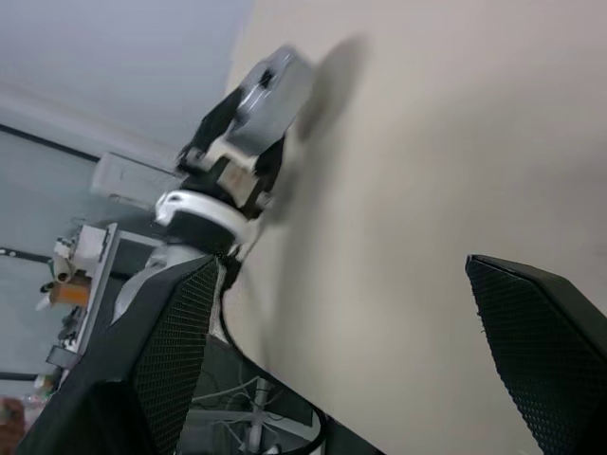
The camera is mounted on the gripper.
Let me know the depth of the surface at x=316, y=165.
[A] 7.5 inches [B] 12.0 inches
B
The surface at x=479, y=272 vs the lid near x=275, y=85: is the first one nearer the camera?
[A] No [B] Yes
B
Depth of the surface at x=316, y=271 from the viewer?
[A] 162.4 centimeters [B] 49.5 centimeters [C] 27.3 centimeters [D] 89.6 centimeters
C
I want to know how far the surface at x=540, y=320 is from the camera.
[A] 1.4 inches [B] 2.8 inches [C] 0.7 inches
B
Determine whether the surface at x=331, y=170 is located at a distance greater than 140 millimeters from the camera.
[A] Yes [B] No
A
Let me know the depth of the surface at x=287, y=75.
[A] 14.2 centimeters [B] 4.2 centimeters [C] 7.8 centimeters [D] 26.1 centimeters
D
